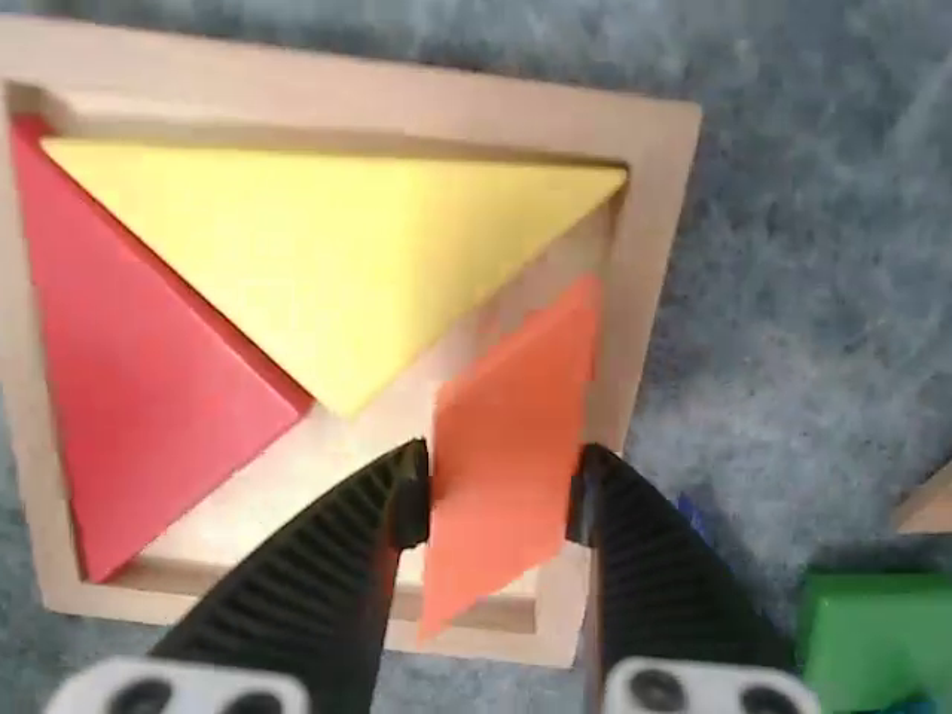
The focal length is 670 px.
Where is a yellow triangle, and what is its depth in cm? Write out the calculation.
Position in the image: (329, 240)
Edges: (324, 407), (335, 153)
Apparent size = sqrt((335 - 324)**2 + (407 - 153)**2) = 254 px
Physical size ~ 4.8 cm
Depth = focal length * physical size / apparent size = 670 * 4.8 / 254 = 12.7 cm
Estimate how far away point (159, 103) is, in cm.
11.5
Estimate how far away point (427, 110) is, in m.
0.11
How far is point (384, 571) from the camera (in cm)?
9.9
